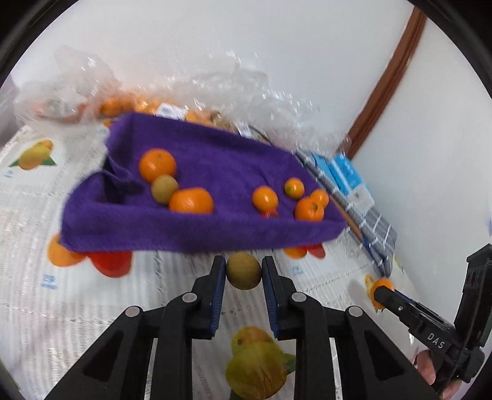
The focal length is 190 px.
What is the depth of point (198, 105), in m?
0.340
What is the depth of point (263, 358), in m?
0.116
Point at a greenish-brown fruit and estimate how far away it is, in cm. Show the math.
Pixel: (244, 270)
Edge pixels: (244, 251), (244, 290)
Size in pixels = 290 − 251 = 39 px
True size ≈ 2.5 cm
Distance = focal length × true size / size in pixels = 190 × 2.5 / 39 = 12.2 cm
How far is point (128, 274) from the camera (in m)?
0.120
